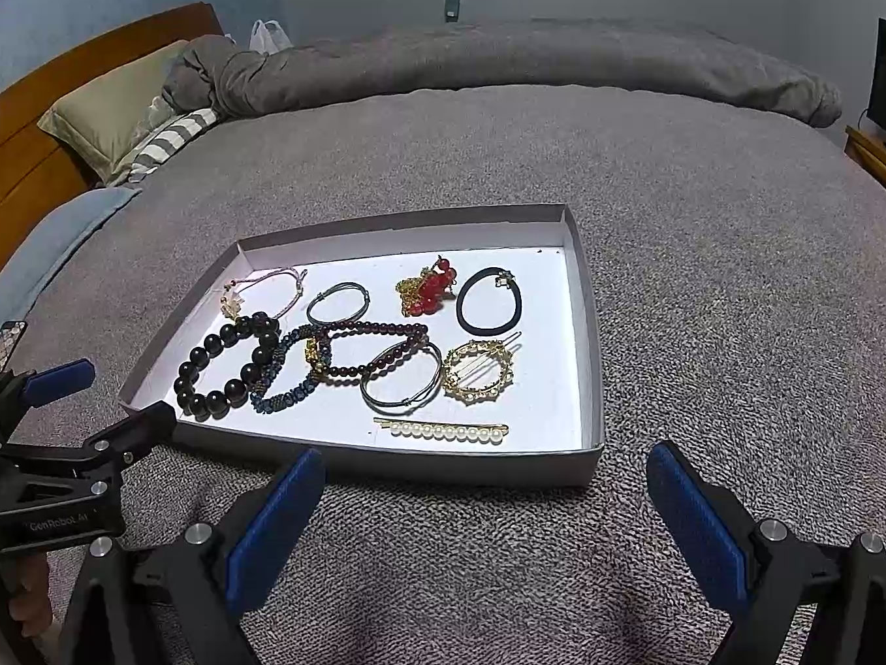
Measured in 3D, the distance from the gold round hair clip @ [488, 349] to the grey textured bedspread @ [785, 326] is 20.0 cm.
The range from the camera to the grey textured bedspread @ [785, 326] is 21.1 cm.
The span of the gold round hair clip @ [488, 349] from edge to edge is 3.8 cm.
